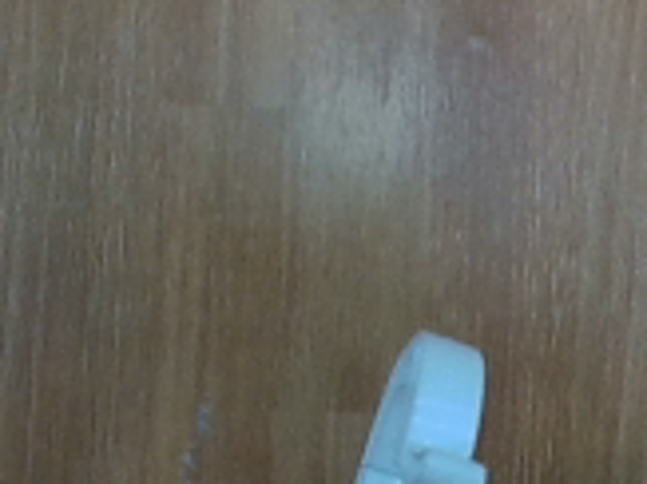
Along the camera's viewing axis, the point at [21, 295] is 21.7 centimeters out.
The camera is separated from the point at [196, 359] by 22.0 centimeters.
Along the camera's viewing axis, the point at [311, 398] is 22.2 centimeters out.
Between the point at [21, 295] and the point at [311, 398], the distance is 5.5 centimeters.
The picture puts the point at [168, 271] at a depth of 21.9 centimeters.
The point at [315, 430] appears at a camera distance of 22.2 centimeters.
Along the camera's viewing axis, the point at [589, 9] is 22.4 centimeters out.
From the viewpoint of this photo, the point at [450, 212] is 22.3 centimeters away.
